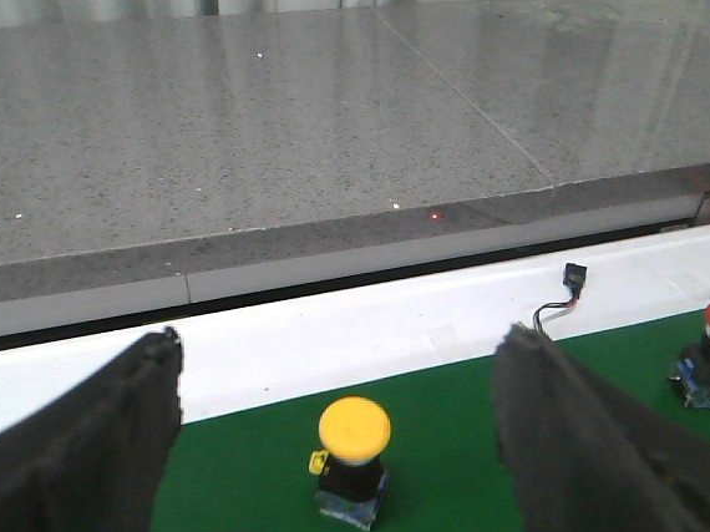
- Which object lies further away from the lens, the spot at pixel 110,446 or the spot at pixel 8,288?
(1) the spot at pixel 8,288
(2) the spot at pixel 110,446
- 1
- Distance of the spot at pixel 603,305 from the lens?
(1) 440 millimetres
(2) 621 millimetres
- 2
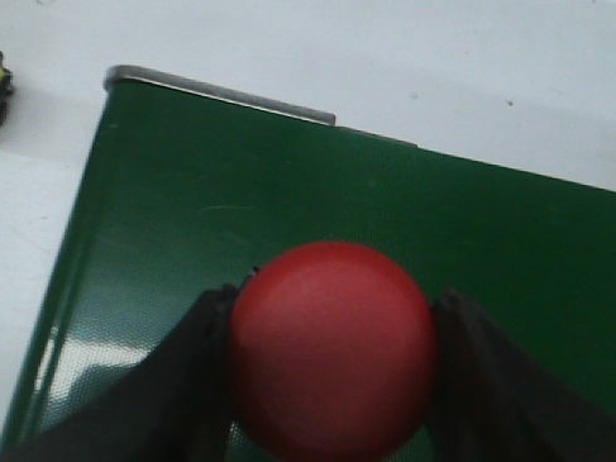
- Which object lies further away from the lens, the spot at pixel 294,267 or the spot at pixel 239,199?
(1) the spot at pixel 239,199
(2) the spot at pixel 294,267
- 1
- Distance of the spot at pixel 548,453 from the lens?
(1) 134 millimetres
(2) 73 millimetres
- 2
